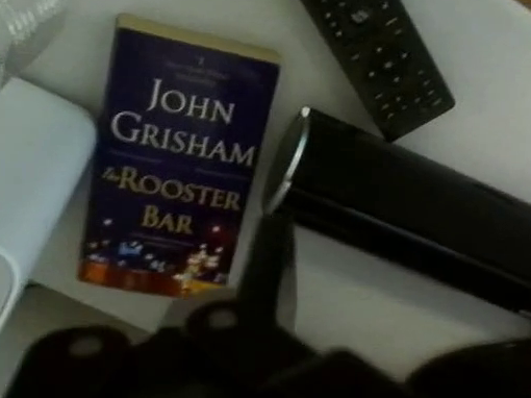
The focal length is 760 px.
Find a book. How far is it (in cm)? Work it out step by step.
Position in the image: (191, 86)
Edge pixels: (96, 146), (252, 179)
Span in pixels = √((252 − 96)² + (179 − 146)²) = 159 px
Real span ≈ 10.4 cm
Depth = focal length × real span ÷ span in pixels = 760 × 10.4 ÷ 159 = 49.7 cm
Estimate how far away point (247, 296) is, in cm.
12.6
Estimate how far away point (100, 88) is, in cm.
51.8
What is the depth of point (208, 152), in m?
0.511
